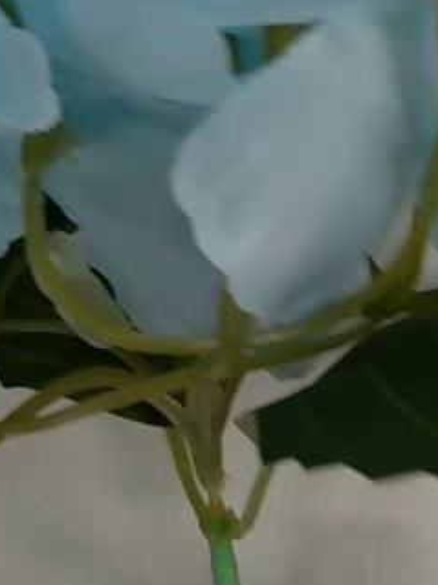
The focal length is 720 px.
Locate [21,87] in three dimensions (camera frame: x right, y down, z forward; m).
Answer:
(-0.016, -0.017, 0.059)

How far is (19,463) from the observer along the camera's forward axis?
0.138 metres

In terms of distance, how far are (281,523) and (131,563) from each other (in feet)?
0.099

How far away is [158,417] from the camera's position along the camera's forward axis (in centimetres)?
13.2

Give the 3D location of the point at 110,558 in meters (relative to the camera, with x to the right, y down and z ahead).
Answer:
(-0.021, 0.051, 0.139)

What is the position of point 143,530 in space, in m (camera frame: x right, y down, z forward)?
(-0.014, 0.045, 0.137)

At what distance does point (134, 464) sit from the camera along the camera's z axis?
134 millimetres

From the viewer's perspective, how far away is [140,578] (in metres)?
0.139

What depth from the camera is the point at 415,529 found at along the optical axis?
0.423 feet

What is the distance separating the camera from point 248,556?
135mm

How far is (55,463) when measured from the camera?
137mm

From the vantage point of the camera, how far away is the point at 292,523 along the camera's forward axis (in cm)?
13.2

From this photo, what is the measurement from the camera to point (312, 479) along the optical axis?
13.0 centimetres
